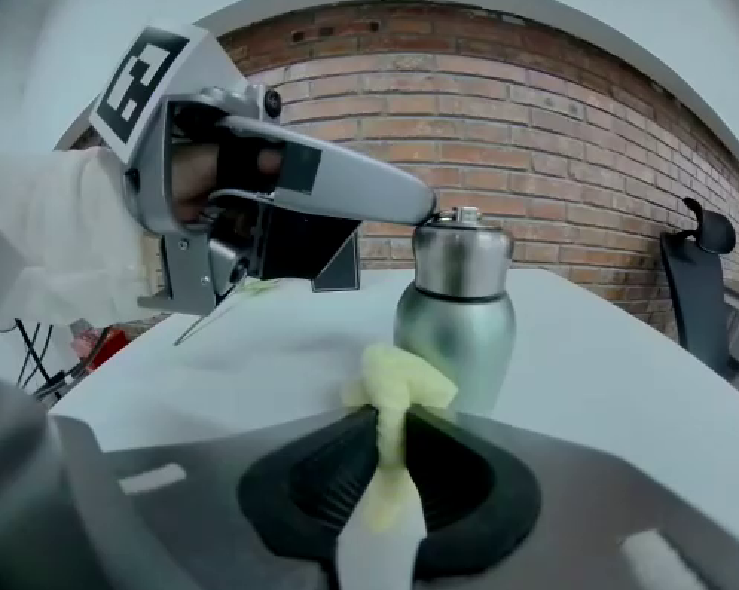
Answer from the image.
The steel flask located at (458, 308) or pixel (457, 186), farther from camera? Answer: Pixel (457, 186).
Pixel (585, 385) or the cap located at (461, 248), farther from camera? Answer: Pixel (585, 385).
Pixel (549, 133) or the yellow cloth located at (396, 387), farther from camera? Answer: Pixel (549, 133).
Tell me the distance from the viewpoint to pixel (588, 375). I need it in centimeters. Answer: 15.8 cm.
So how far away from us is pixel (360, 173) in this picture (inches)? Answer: 3.5 in.
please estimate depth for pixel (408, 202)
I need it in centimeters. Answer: 10.2 cm.
